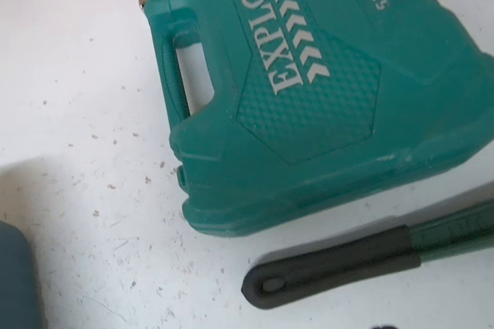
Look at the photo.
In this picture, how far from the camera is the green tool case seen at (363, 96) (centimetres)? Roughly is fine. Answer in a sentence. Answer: The distance between the lens and the green tool case seen at (363, 96) is 20 cm.
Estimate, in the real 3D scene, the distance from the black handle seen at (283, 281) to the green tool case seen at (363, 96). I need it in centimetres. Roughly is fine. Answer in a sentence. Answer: Taking depth into account, the black handle seen at (283, 281) and the green tool case seen at (363, 96) are 12 cm apart.
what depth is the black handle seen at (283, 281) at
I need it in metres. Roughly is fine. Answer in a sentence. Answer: In camera coordinates, the black handle seen at (283, 281) has a depth of 0.22 m.
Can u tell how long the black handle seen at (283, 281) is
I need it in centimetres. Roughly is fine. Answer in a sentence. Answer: Measured end to end, the black handle seen at (283, 281) is approximately 11 cm.
